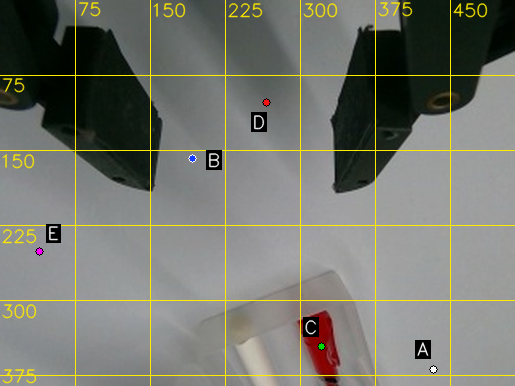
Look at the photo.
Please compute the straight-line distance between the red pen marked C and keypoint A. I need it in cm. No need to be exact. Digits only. 10
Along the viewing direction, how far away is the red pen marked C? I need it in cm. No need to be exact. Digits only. 17
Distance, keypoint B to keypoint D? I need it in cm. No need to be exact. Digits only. 3
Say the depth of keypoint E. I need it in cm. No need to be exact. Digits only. 14
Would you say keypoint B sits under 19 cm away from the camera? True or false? true
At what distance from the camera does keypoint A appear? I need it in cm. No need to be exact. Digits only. 21
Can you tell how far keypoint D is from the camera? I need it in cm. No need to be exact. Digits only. 12
